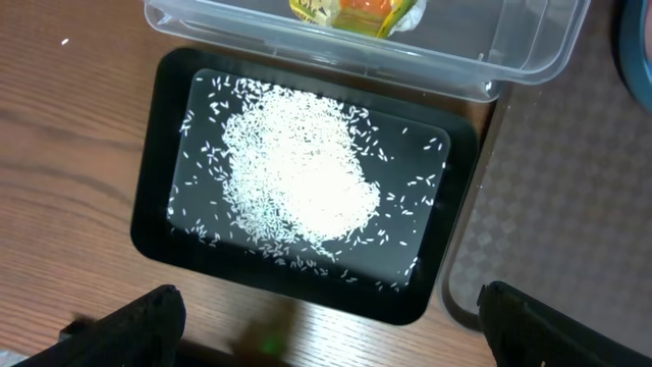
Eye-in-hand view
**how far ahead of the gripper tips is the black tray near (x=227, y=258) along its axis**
The forward offset of the black tray from the gripper's fingertips along the gripper's axis is 7.5 inches.

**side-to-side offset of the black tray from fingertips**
The horizontal offset in the image from the tool tip to the black tray is 3.9 inches to the left.

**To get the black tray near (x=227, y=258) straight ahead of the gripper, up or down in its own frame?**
To aim directly at the black tray near (x=227, y=258), the end effector must shift, in its own frame, down.

